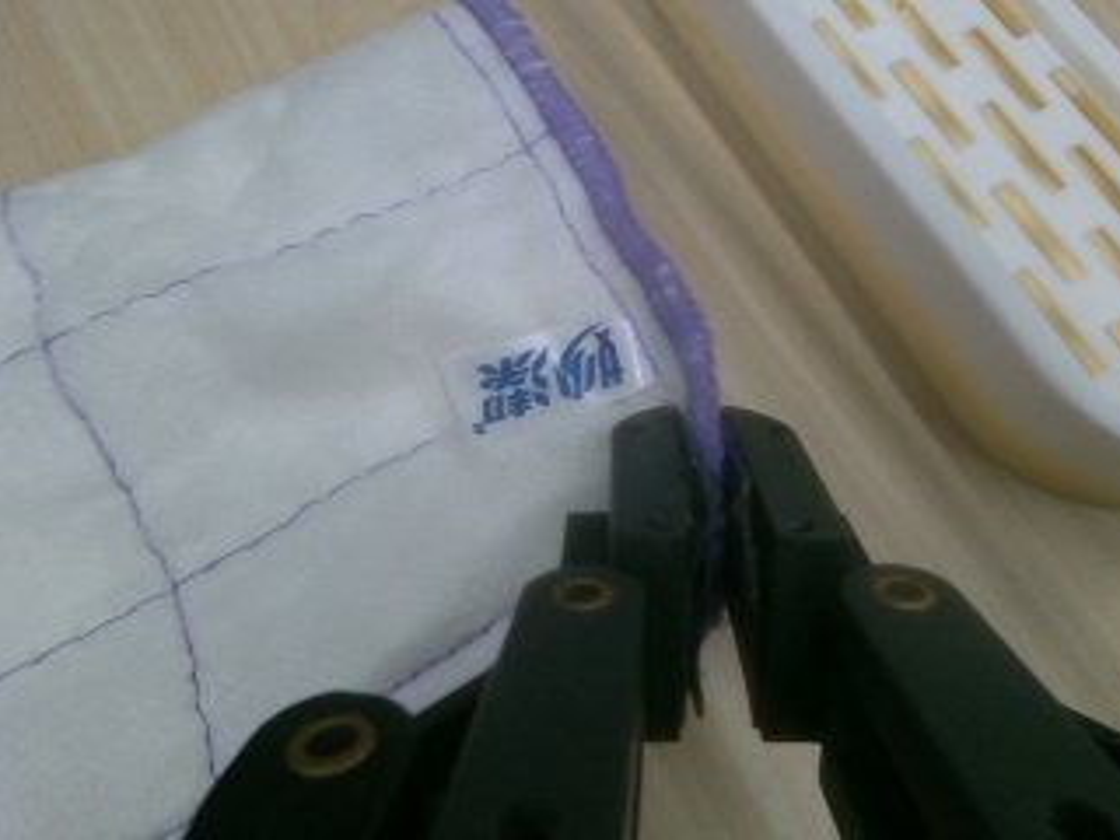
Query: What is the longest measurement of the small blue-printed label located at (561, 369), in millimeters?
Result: roughly 26 millimeters
